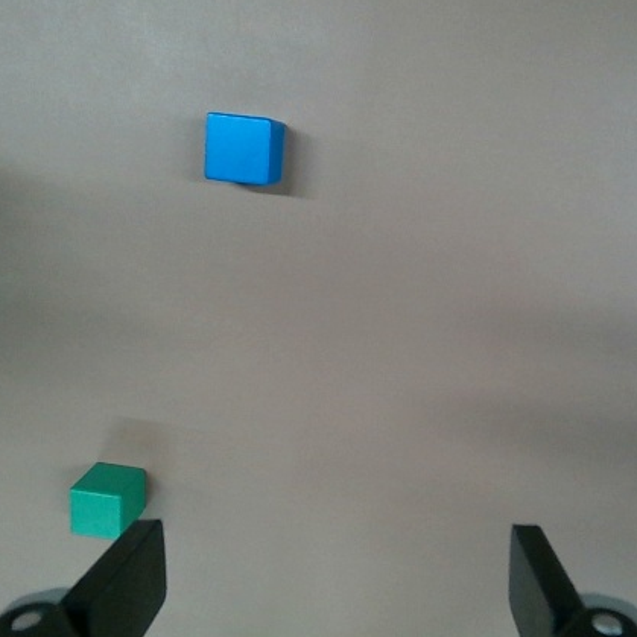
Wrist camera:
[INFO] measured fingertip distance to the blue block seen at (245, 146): 34.8 cm
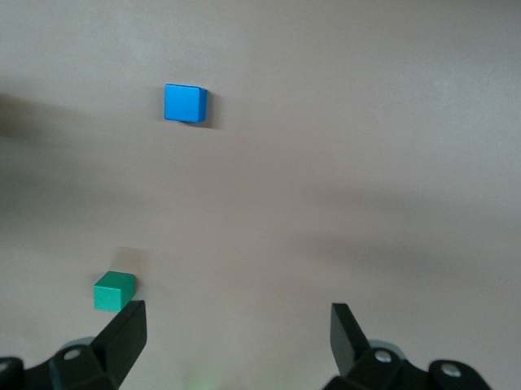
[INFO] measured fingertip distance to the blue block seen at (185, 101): 35.0 cm
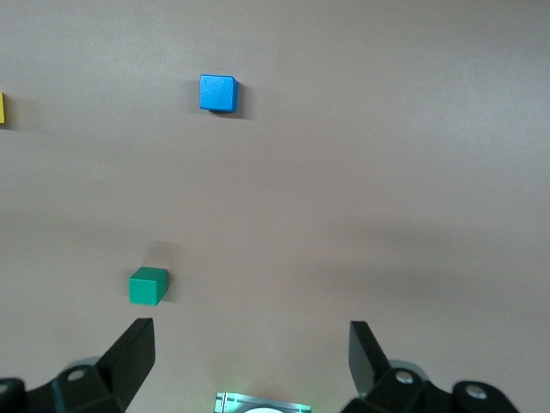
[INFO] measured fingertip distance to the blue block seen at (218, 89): 40.8 cm
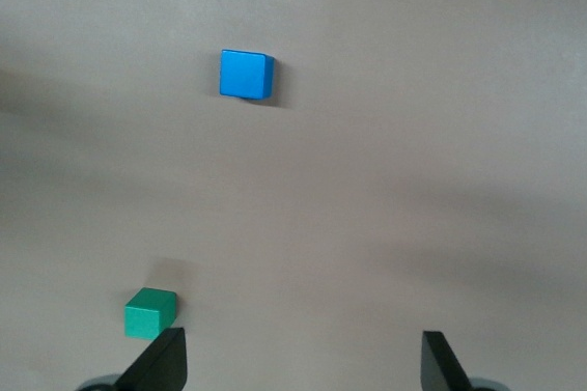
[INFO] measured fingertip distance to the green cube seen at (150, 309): 44.7 cm
